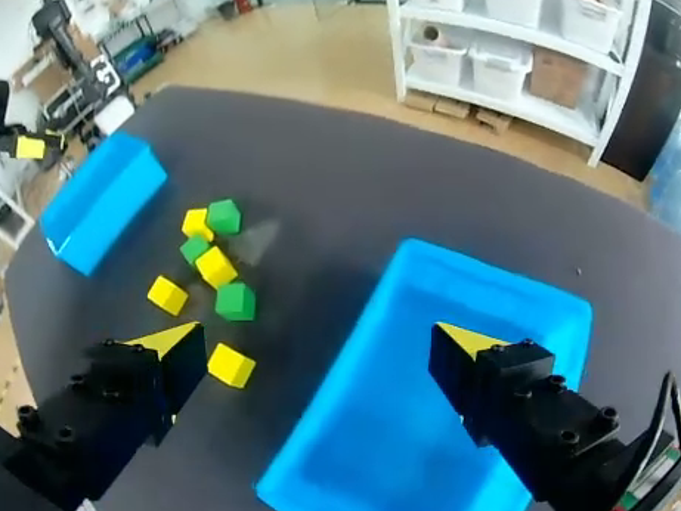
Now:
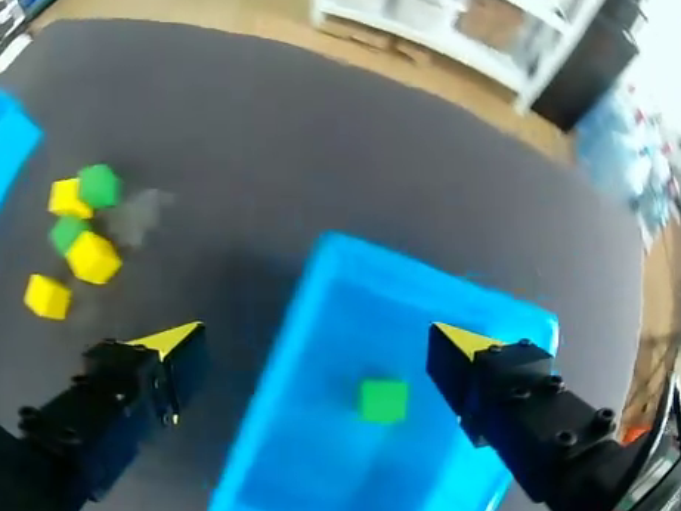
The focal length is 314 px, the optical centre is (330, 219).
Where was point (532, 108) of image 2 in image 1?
[603, 159]
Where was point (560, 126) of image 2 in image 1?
[635, 176]
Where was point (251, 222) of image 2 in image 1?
[349, 247]
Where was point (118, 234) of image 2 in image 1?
[237, 253]
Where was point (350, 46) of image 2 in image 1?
[433, 117]
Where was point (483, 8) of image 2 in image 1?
[549, 67]
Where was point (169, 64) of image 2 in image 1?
[280, 129]
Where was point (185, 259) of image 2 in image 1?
[294, 273]
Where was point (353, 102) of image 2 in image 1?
[429, 159]
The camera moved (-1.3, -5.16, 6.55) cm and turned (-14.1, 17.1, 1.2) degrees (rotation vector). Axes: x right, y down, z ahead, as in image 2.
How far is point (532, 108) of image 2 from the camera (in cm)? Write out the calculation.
Match in image 1: (603, 159)
Lens distortion: too large to triangulate
Depth ≈ 126.0 cm
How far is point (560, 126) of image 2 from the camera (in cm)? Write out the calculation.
Match in image 1: (635, 176)
Lens distortion: too large to triangulate
Depth ≈ 123.1 cm
